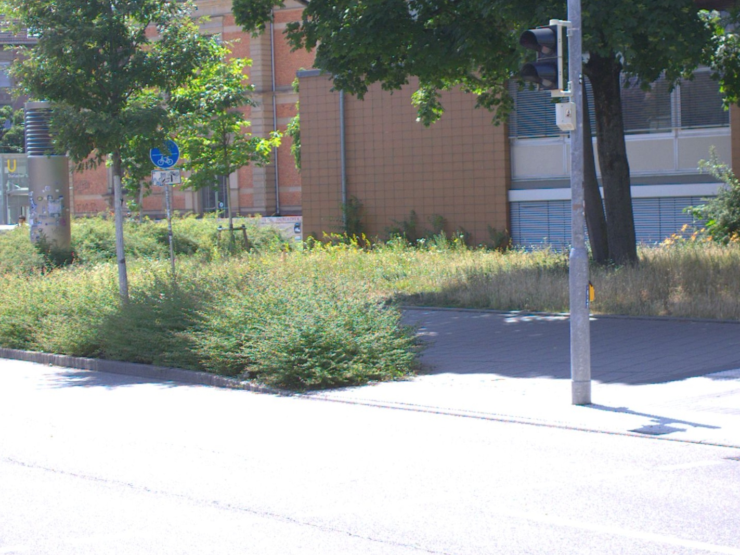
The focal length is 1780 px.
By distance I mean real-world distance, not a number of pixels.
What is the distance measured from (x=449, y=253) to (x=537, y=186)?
20.3ft

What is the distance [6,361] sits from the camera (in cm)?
2249

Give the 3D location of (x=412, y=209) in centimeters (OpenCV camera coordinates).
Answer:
(104, -165, 4364)

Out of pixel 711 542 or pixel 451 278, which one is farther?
pixel 451 278

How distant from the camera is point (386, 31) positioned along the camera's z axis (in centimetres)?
2717

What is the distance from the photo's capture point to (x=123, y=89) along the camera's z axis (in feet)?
71.2

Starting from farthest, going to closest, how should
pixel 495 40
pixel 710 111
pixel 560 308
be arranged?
pixel 710 111, pixel 495 40, pixel 560 308

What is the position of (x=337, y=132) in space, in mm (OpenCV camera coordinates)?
(-824, -3624, 44999)

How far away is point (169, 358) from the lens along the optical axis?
19.6m

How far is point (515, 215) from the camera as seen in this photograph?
41691 millimetres

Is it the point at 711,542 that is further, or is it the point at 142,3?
the point at 142,3

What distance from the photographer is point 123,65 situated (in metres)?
21.5

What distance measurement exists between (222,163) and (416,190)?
18.1 ft

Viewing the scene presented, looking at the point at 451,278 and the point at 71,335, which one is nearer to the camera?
the point at 71,335

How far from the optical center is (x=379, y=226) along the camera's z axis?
145 ft

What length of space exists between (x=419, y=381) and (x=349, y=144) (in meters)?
27.4

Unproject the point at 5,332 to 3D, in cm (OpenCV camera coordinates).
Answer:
(-487, 72, 2381)

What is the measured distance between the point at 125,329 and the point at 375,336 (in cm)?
360

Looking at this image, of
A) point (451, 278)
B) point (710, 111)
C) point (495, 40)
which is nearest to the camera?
point (495, 40)

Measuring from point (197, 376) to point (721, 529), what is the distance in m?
10.2

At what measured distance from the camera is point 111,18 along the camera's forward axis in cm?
2133

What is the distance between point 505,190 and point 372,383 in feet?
80.9

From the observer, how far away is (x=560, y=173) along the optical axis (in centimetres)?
4108
